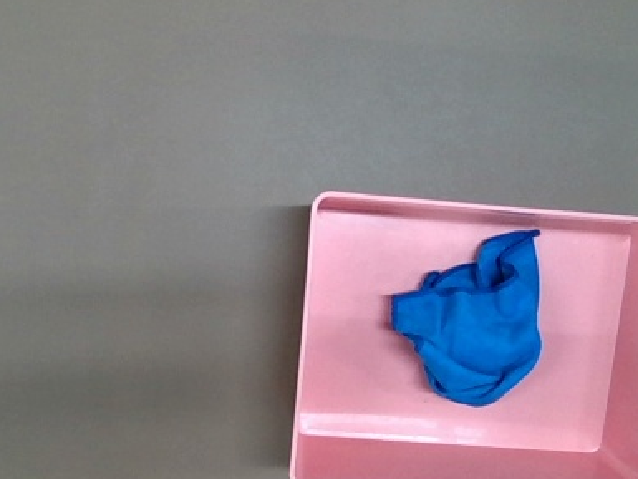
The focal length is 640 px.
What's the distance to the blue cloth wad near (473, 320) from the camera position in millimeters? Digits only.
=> 569
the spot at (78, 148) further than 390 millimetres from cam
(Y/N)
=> Y
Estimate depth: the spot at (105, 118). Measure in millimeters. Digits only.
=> 577
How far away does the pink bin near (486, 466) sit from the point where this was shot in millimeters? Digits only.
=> 585
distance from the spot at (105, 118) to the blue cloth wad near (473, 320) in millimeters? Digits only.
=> 375
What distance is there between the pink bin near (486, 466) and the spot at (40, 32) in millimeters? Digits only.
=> 563
